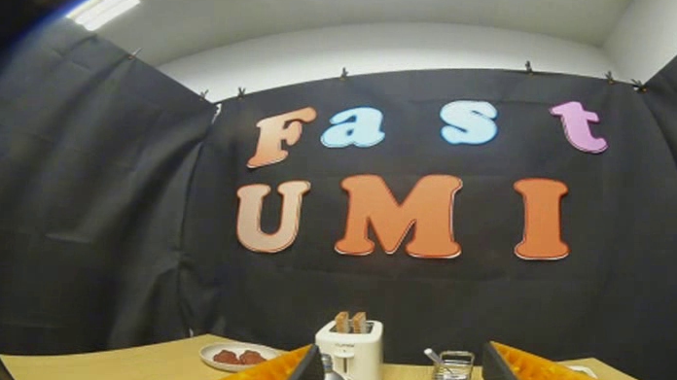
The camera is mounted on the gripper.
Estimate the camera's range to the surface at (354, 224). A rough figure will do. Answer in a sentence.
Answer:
Its depth is about 929 mm.
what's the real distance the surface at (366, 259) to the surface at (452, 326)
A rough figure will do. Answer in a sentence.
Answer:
That's roughly 328 mm.
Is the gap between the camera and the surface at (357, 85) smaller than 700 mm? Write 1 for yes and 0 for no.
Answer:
0
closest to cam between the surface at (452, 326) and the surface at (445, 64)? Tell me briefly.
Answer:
Should be the surface at (452, 326).
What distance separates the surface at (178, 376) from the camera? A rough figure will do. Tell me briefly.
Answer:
526 mm from the camera.
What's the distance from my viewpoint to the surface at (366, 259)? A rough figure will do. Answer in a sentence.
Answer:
It's 884 mm away.
